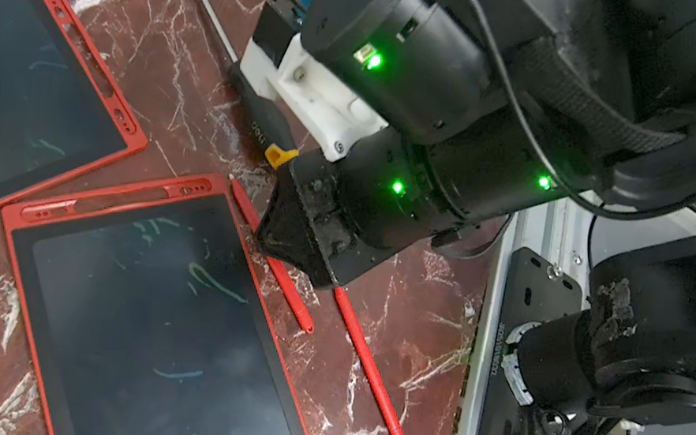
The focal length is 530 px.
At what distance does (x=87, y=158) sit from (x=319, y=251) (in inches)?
6.68

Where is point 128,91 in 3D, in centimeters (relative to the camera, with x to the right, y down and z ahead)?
(-15.6, -8.3, 35.6)

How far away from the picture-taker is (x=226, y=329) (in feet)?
1.068

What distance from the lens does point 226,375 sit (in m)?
0.314

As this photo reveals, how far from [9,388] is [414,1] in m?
0.258

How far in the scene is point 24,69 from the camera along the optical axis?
1.043 ft

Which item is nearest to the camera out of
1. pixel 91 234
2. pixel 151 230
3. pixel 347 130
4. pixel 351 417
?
pixel 347 130

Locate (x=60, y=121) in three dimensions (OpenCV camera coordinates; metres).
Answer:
(-0.187, -0.058, 0.318)

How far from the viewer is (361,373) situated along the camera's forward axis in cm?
36.9

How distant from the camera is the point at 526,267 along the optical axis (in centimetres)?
48.4

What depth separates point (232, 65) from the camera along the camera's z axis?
15.82 inches

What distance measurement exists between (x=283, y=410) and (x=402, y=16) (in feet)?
0.773

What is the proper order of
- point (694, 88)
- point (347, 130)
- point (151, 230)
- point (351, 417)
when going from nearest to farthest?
1. point (694, 88)
2. point (347, 130)
3. point (151, 230)
4. point (351, 417)

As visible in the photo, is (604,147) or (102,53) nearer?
(604,147)

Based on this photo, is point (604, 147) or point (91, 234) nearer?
point (604, 147)

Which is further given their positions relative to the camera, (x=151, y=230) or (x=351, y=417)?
(x=351, y=417)

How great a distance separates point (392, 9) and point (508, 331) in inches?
12.96

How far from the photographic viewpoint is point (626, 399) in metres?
0.344

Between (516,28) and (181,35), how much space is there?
294 mm

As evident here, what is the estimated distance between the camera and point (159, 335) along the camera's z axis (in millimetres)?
300

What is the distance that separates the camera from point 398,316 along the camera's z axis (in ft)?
1.331

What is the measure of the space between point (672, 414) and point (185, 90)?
36.3 cm

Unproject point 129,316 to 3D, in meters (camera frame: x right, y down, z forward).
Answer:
(-0.131, 0.055, 0.295)
